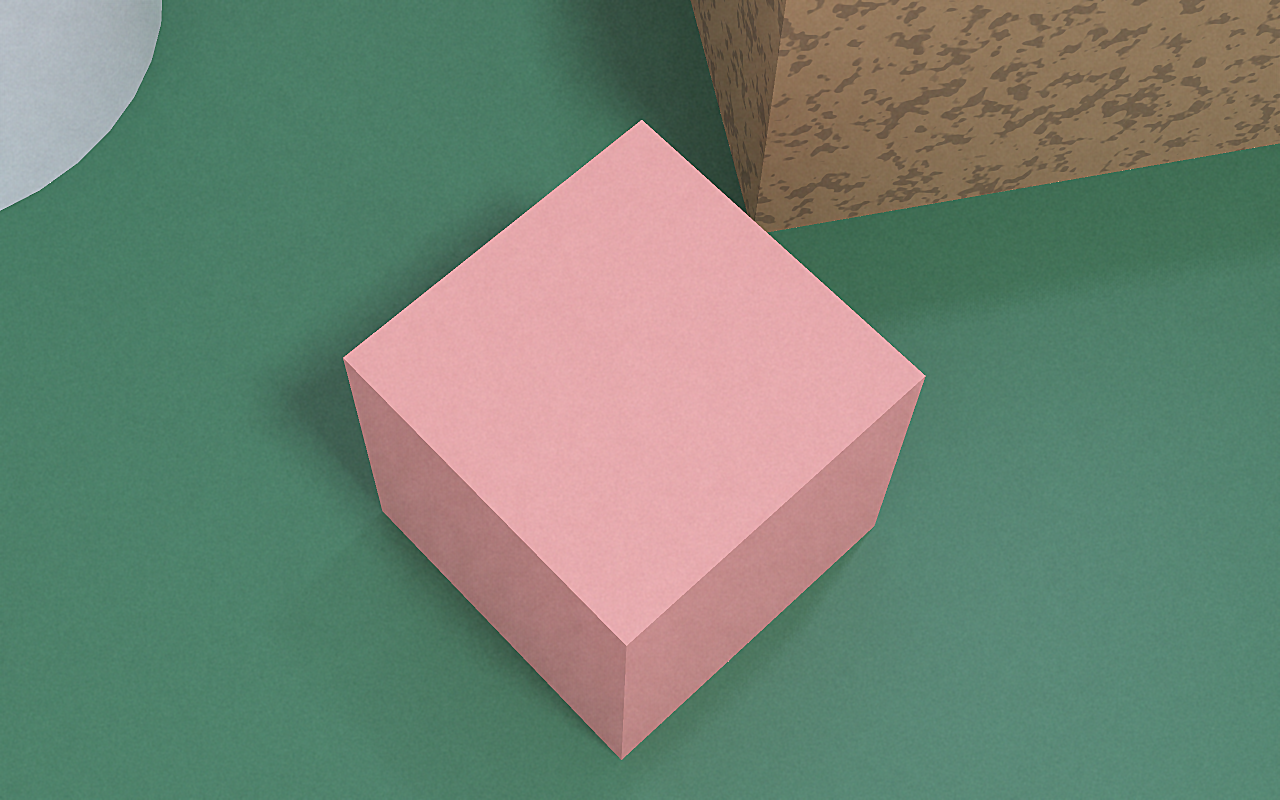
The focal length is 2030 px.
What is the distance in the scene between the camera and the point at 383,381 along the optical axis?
0.805 ft

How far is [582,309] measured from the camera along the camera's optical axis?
0.250 metres

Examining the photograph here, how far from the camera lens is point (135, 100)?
0.321m

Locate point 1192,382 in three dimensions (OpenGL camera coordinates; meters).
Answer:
(0.083, 0.003, -0.304)

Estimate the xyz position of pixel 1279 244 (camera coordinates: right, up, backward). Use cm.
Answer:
(9.9, 2.4, -31.4)

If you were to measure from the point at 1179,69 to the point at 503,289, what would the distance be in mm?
110

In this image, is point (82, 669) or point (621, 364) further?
point (82, 669)

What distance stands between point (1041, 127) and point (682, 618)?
10.4 cm

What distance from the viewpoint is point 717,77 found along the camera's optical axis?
0.319 metres

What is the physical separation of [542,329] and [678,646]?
0.043m

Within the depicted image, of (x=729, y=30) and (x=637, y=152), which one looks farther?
(x=729, y=30)

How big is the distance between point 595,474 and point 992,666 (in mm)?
75

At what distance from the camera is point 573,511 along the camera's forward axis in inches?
9.40

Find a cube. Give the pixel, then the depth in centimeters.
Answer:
(631,432), 24.3 centimeters

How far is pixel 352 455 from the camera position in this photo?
296mm

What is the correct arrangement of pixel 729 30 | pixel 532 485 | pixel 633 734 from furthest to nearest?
pixel 729 30
pixel 633 734
pixel 532 485

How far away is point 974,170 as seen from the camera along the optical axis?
309 millimetres

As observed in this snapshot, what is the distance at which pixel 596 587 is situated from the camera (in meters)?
0.235
